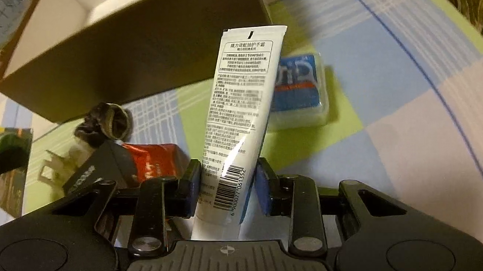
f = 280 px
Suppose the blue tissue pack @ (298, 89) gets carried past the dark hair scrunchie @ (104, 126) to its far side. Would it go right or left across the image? Left
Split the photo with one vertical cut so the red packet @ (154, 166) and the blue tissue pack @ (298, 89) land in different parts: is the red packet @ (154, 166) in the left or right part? Left
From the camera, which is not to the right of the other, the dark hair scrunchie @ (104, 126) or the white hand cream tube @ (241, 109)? The dark hair scrunchie
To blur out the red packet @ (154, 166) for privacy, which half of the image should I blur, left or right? Left
